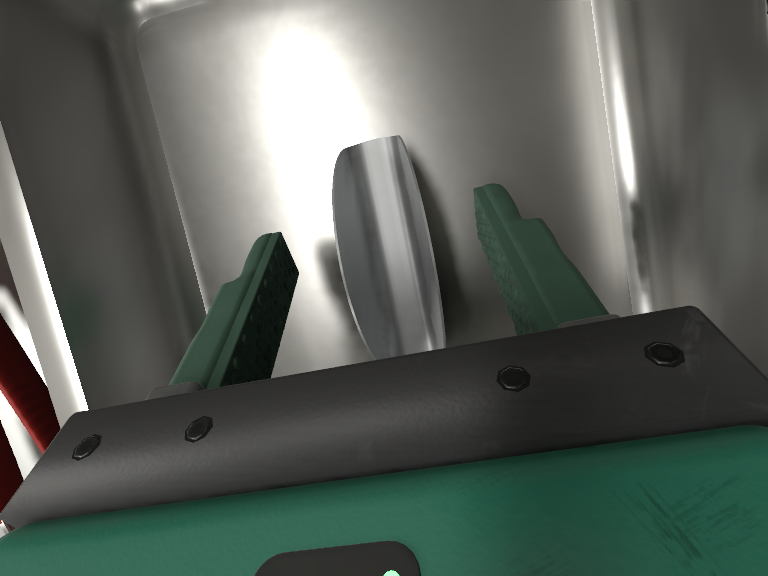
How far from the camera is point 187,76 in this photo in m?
0.19

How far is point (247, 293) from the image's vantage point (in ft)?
0.40

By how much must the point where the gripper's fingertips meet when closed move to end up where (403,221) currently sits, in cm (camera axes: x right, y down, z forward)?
(1.0, -1.0, 3.5)

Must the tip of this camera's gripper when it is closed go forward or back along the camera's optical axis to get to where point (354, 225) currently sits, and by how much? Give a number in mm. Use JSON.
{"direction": "forward", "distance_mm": 19}

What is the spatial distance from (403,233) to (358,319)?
2.08 inches

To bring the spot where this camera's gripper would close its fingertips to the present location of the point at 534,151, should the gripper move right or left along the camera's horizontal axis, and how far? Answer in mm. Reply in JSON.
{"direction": "right", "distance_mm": 68}

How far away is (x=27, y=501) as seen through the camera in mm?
62

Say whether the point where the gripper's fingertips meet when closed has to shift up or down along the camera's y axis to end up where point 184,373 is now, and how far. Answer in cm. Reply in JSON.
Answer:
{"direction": "down", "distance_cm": 4.1}

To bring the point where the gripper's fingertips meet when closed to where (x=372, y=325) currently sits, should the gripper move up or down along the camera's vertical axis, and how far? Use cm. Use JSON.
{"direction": "down", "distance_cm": 3.7}

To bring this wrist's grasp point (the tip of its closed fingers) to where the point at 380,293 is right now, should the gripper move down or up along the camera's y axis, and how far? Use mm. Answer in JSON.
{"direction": "down", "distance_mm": 23}

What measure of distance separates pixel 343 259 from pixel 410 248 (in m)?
0.05

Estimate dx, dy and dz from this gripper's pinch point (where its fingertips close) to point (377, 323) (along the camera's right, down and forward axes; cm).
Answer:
(-0.2, 3.6, 2.8)

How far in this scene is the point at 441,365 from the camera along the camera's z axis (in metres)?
0.06

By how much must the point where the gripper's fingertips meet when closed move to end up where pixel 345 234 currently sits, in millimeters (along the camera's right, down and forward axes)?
(-14, 0, 6)

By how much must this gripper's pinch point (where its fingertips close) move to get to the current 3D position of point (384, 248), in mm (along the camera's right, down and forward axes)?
(2, 2, 37)

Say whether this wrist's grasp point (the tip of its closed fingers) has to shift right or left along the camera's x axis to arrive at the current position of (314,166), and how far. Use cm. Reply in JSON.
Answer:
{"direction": "left", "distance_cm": 3.1}

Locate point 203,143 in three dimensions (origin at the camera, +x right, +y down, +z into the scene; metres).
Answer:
(-0.087, -0.070, 0.194)

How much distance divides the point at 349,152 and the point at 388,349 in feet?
0.30

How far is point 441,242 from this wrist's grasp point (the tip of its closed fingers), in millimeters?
47

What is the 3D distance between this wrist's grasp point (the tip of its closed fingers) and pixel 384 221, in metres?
0.04
